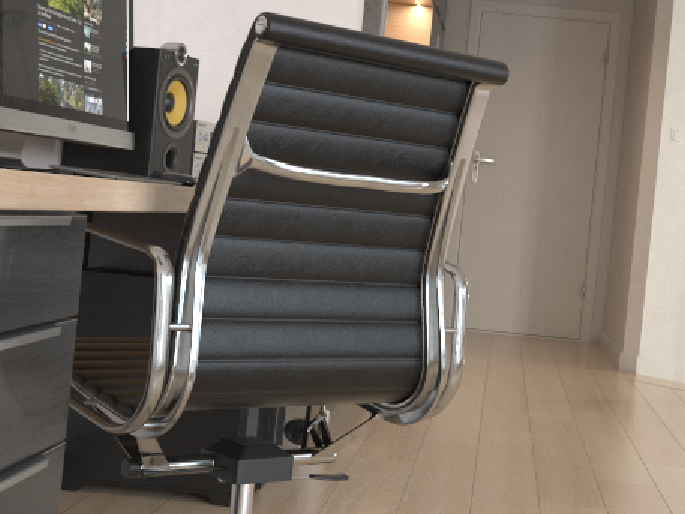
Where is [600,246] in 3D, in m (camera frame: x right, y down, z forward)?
(1.66, -0.07, 8.45)

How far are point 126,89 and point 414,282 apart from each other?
129 cm

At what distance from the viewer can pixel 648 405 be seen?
568cm

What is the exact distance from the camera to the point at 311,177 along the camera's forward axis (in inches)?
74.5

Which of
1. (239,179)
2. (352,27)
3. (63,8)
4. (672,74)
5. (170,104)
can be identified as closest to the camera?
(239,179)

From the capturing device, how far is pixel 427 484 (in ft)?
12.0

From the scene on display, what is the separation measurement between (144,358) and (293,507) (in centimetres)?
115

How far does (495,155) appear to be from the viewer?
8512mm

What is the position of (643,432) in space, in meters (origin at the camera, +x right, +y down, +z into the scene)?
(1.13, 0.66, 4.90)

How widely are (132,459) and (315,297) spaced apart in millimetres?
367

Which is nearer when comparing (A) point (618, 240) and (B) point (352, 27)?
(B) point (352, 27)

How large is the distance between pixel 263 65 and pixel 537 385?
440 centimetres

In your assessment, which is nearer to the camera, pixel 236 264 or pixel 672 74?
pixel 236 264

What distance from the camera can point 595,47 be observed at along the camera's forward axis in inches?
331

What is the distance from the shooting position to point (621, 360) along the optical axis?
6.94m

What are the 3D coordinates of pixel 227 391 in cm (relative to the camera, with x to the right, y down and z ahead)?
(-16, 19, 196)

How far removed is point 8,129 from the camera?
2602mm

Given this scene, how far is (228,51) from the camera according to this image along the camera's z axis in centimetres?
406

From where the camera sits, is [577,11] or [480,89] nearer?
[480,89]

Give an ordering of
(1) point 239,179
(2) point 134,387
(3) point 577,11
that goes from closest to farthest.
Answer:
(1) point 239,179 → (2) point 134,387 → (3) point 577,11

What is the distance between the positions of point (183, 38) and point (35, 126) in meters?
1.42

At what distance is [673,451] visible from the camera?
14.8 ft

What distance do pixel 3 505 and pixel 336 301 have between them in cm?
70
